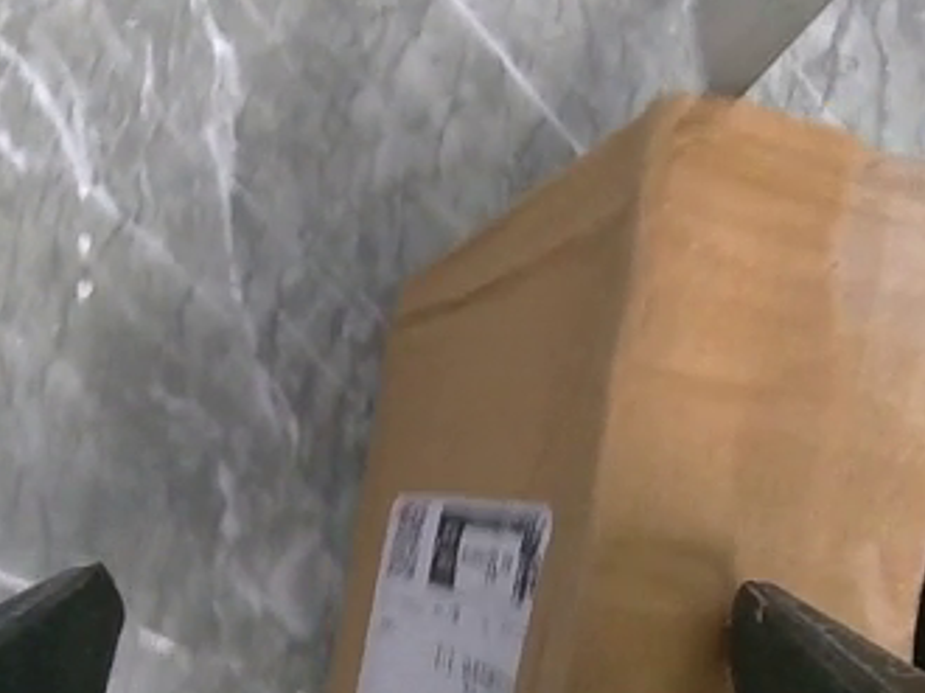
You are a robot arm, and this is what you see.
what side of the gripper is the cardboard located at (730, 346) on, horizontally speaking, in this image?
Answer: right
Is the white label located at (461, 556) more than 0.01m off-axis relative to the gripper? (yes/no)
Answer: yes
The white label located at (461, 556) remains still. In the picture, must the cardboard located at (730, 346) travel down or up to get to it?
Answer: down
